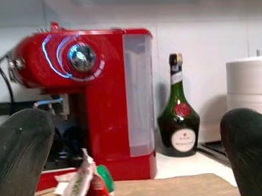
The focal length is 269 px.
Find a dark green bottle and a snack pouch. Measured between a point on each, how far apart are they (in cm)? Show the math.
Dark green bottle: pixel (177, 116), depth: about 59.1 cm
Snack pouch: pixel (83, 192), depth: about 23.5 cm
Offset in the image plane: about 17.0 cm
Depth offset = 59.1 - 23.5 = 35.6 cm
Total distance = sqrt(offset in the image plane^2 + depth offset^2) = sqrt(17.0^2 + 35.6^2) = 39.5 cm
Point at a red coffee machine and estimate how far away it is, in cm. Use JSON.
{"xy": [92, 102], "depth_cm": 44.0}
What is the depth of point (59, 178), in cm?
41.6
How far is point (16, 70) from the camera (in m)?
0.448
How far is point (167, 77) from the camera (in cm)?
67.8
